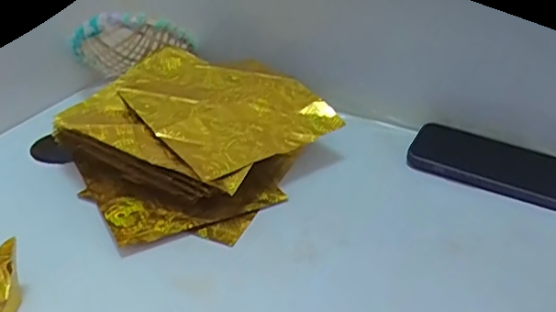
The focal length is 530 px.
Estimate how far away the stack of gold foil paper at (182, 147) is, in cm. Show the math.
Edge pixels: (54, 123), (344, 123)
Real size: about 24.9 cm
Apparent size = 344 - 54 = 290 px
Distance from the camera = focal length * real size / apparent size = 530 * 24.9 / 290 = 45.5 cm
